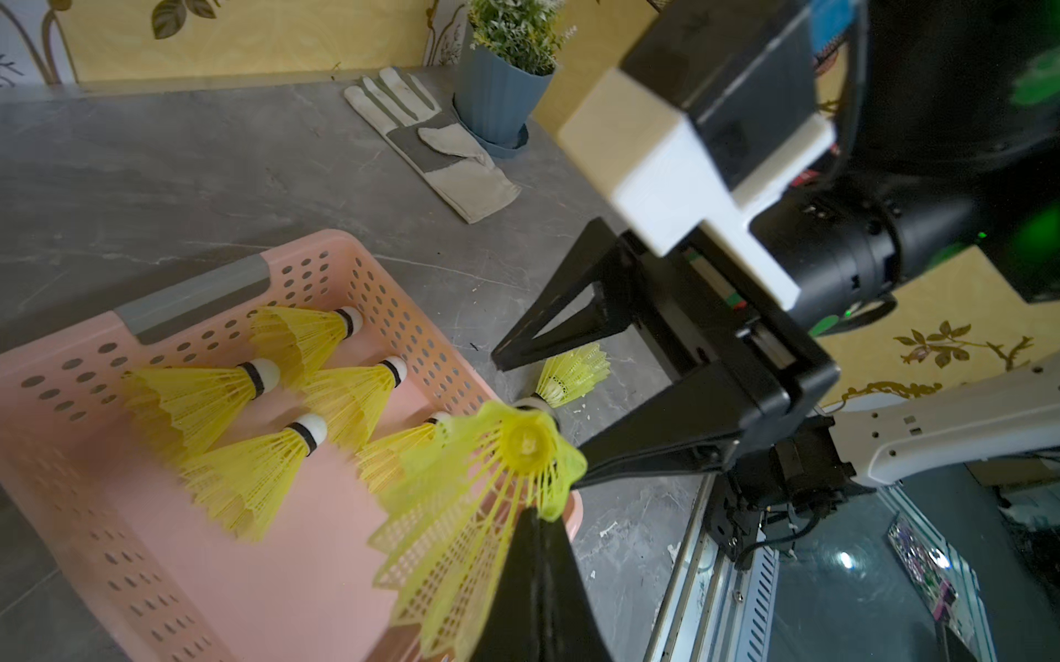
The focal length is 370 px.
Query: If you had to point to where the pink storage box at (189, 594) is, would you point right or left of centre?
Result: Left
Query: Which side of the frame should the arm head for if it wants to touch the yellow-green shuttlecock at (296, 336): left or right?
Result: Left
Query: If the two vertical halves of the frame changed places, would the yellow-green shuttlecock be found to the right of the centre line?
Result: Yes
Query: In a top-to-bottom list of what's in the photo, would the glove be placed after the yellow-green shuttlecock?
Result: No
